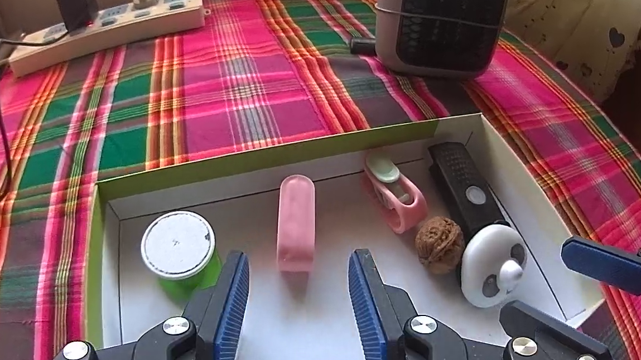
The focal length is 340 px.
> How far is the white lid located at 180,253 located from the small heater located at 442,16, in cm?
25.5cm
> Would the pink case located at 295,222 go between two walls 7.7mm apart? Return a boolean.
false
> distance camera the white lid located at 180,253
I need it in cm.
13.8cm
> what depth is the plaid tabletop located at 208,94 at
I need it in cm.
26.6cm
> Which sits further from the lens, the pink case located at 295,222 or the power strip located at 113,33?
the power strip
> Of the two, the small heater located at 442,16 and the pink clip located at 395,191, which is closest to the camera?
the pink clip
